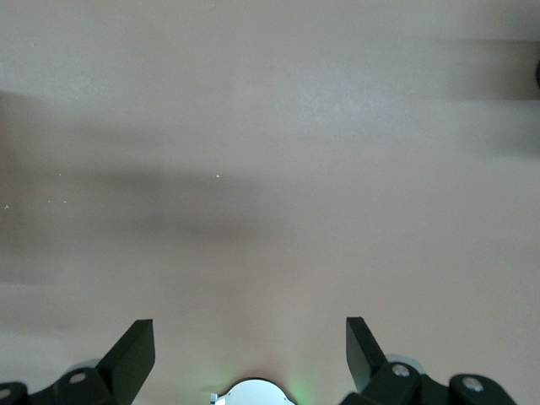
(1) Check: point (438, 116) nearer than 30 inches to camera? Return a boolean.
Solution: true
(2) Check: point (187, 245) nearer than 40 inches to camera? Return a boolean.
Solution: true
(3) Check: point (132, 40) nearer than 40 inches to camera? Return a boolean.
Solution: true
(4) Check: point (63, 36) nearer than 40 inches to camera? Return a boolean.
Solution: true
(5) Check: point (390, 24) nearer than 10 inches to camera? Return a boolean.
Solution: false
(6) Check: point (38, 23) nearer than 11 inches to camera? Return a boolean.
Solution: false
